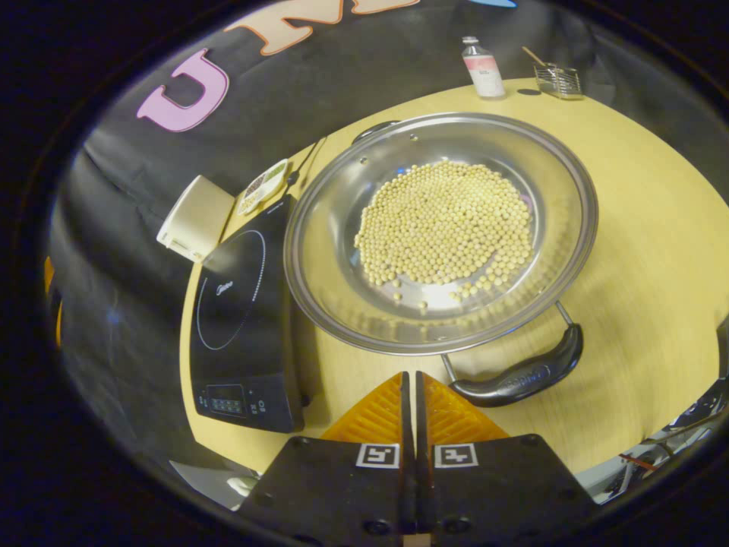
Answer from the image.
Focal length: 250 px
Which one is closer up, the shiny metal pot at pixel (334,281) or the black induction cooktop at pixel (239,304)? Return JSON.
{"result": "shiny metal pot"}
